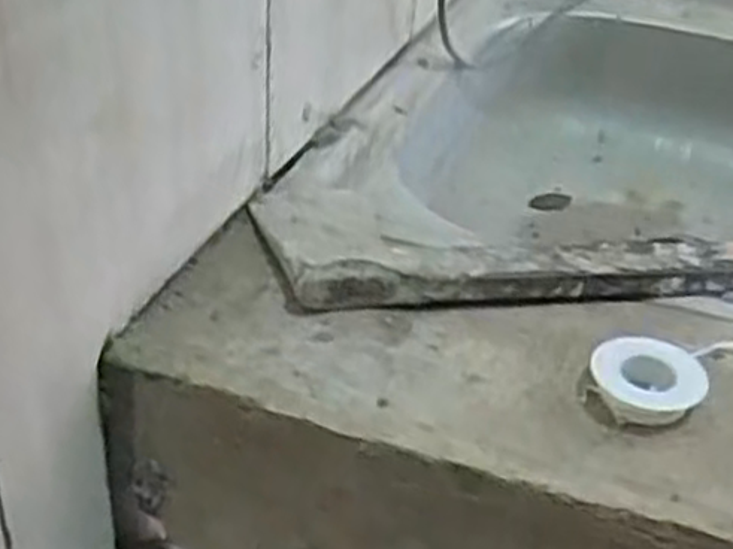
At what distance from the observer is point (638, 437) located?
450mm

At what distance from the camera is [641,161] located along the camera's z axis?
3.139 feet

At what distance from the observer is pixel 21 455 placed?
16.65 inches

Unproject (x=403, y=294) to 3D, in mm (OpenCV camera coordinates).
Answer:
(18, 10, 509)

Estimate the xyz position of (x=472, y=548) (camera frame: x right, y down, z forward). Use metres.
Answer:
(0.045, 0.117, 0.446)

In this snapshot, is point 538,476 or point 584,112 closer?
point 538,476

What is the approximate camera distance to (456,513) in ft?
1.443

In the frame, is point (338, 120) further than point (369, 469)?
Yes

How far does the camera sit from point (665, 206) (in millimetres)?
888

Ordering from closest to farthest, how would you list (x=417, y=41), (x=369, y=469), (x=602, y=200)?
1. (x=369, y=469)
2. (x=417, y=41)
3. (x=602, y=200)

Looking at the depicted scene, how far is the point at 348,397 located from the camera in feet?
1.510

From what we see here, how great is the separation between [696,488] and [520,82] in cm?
56.5

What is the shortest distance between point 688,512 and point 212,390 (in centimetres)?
20.5

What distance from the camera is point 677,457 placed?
439 mm

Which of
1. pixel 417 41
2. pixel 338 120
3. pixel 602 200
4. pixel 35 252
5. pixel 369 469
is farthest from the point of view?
pixel 602 200

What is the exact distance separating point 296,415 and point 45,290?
0.114 m

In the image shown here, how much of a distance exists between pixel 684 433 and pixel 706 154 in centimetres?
54.3

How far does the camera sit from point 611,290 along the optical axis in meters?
0.525

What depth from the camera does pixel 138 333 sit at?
1.587ft

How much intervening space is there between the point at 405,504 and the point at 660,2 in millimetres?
663

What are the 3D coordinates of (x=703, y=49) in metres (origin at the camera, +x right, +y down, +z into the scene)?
(0.297, -0.198, 0.918)

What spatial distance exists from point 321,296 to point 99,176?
0.395ft

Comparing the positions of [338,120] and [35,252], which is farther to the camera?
[338,120]
